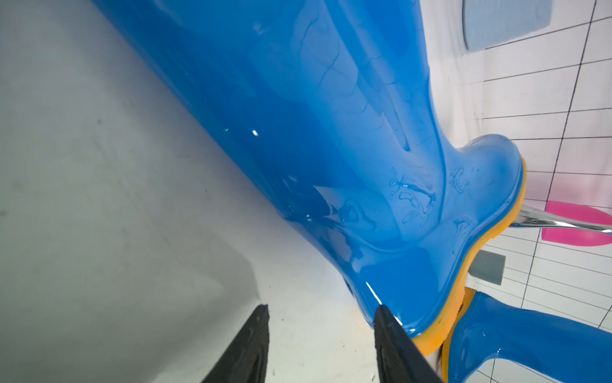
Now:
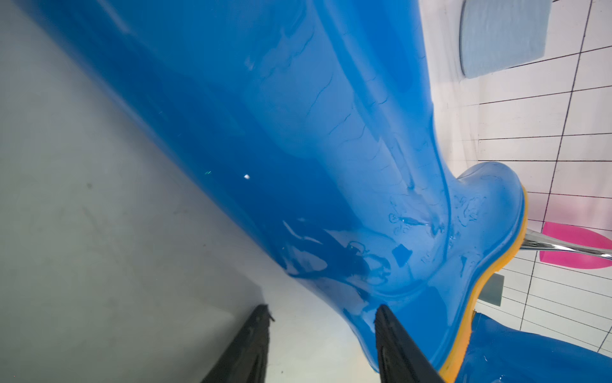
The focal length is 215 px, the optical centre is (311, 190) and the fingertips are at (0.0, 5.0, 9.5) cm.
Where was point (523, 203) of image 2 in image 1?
[521, 174]
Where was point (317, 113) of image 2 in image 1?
[314, 71]
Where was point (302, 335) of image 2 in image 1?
[301, 288]
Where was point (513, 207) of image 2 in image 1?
[511, 178]
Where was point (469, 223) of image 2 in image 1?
[465, 190]
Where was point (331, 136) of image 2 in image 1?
[328, 93]
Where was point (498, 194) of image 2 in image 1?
[496, 165]
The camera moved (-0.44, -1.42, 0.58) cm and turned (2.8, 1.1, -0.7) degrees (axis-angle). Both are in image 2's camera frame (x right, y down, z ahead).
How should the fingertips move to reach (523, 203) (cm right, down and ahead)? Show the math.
Match in image 1: (521, 174)
Lens distortion: small, but non-square pixels can throw off triangulation
Estimated depth ≈ 21.2 cm
Right of the camera ≈ 21.1 cm
Down from the camera ≈ 1.2 cm
From the fingertips = (right, down, depth) - fingertips = (21.1, 1.2, 21.2) - (0.0, 5.0, 9.5) = (21.1, -3.8, 11.7) cm
Would the fingertips close on that exact spot? no
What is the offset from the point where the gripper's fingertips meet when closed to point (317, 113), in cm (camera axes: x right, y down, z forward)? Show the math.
Match in image 1: (314, 71)
Lens distortion: small, but non-square pixels can throw off triangulation
Estimated depth ≈ 9.3 cm
Right of the camera ≈ 0.3 cm
Down from the camera ≈ -3.1 cm
From the fingertips = (right, down, depth) - fingertips = (0.3, -3.1, 9.3) - (0.0, 5.0, 9.5) = (0.3, -8.1, -0.2) cm
Would the fingertips close on that exact spot? no
